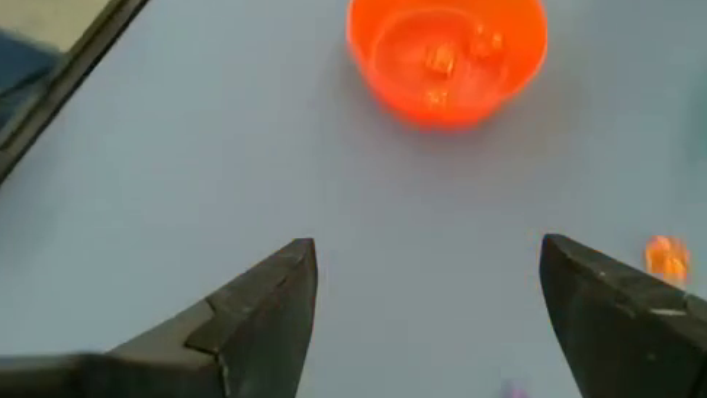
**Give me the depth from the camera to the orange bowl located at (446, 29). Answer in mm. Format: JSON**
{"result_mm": 323}

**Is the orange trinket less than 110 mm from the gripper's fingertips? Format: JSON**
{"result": false}

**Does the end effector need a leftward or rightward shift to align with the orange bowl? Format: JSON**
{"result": "right"}

